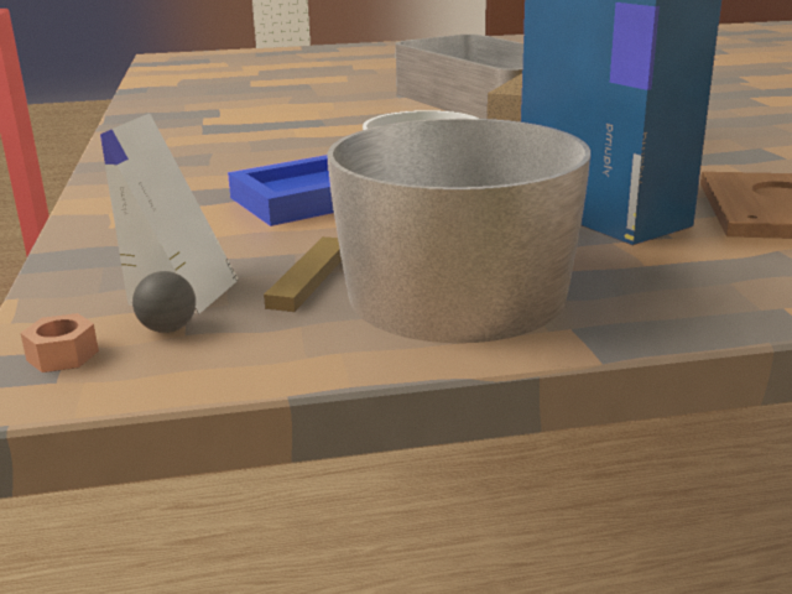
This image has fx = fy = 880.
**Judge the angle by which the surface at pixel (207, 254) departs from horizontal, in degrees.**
65°.

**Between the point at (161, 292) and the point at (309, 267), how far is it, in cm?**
9 cm.

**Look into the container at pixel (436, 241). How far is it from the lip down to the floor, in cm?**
7 cm.

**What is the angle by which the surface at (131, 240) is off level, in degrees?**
90°.

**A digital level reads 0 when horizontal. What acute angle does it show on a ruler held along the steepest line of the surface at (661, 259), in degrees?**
0°.

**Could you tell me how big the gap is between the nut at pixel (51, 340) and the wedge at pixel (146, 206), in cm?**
4 cm.

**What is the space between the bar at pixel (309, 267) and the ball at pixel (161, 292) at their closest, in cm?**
3 cm.

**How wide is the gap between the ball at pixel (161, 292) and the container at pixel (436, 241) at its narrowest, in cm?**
7 cm.

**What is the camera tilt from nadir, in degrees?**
65°.

